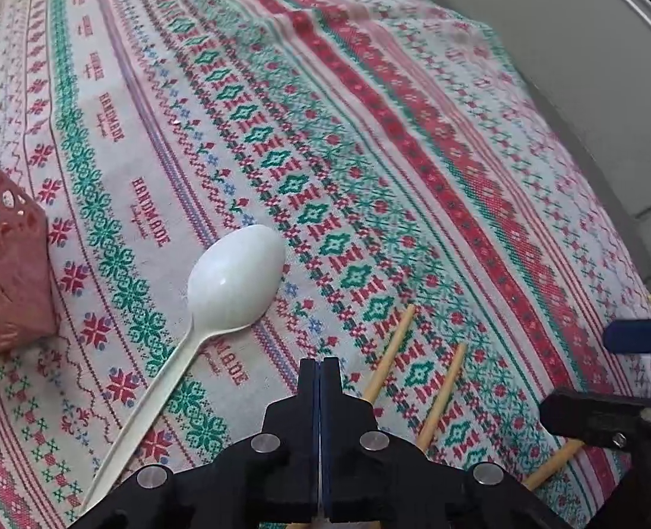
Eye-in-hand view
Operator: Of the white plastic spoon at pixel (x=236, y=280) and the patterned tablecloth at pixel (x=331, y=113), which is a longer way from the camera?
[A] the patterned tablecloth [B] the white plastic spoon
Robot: A
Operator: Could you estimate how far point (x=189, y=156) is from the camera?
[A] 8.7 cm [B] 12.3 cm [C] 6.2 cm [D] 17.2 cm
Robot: D
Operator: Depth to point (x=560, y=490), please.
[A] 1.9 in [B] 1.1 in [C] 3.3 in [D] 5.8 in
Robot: D
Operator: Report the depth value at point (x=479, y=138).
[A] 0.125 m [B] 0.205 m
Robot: B
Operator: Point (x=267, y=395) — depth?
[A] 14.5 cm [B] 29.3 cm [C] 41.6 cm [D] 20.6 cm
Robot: A
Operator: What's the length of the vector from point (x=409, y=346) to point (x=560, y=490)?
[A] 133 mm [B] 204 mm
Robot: A
